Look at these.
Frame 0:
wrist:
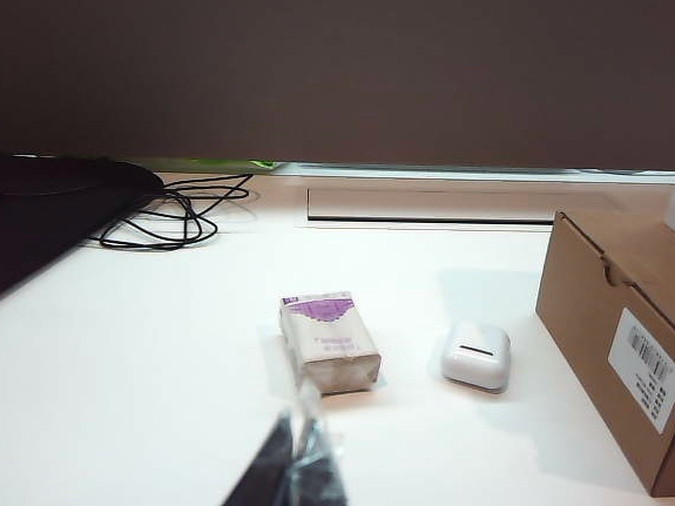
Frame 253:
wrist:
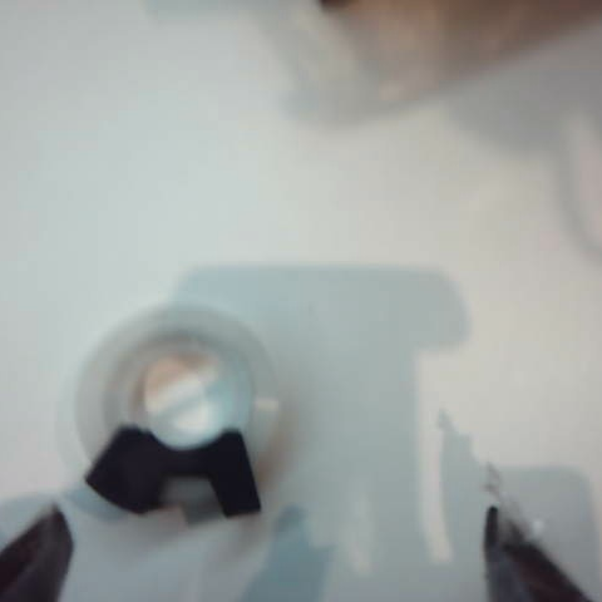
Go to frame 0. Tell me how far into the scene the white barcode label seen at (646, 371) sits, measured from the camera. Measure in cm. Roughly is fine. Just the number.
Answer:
30
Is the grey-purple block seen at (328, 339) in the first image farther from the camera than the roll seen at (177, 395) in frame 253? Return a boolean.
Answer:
True
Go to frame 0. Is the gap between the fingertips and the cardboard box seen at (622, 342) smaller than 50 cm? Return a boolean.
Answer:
True
